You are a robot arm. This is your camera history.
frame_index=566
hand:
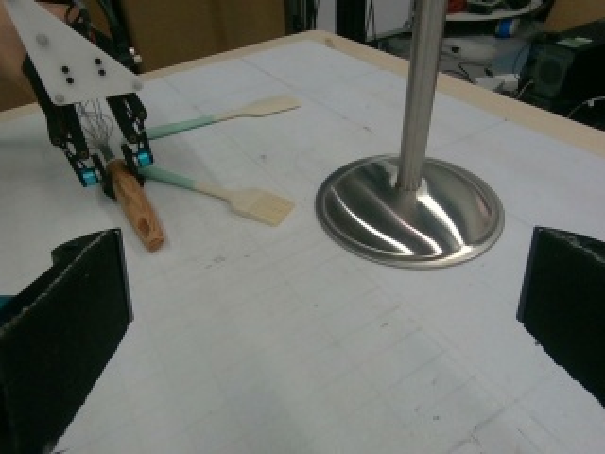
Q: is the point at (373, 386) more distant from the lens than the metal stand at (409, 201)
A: no
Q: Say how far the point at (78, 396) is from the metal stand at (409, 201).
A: approximately 29.3 cm
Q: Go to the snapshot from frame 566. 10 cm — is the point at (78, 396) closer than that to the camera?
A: yes
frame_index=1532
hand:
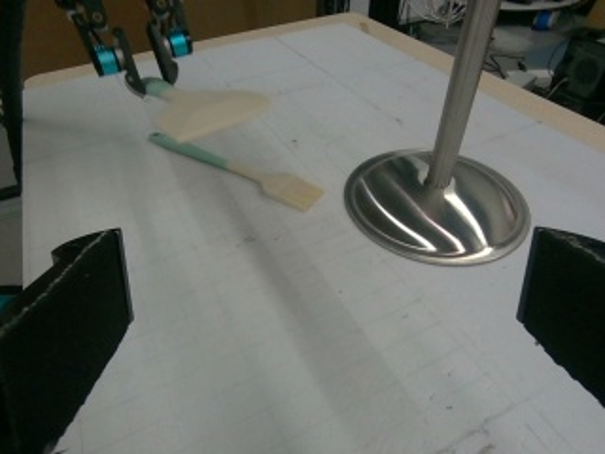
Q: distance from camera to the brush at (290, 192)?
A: approximately 35.3 cm
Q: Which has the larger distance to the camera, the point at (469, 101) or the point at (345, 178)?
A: the point at (345, 178)
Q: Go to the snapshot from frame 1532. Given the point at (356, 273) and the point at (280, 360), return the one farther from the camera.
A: the point at (356, 273)
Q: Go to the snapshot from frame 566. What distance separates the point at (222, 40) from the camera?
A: approximately 186.6 cm
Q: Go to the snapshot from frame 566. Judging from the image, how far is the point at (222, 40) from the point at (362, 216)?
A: approximately 180.8 cm
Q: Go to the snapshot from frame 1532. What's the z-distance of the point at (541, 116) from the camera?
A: approximately 46.7 cm
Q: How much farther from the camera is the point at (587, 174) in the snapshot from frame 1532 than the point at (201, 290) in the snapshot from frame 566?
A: 9.2 cm
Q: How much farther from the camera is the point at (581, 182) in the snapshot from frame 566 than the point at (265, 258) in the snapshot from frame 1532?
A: 5.0 cm
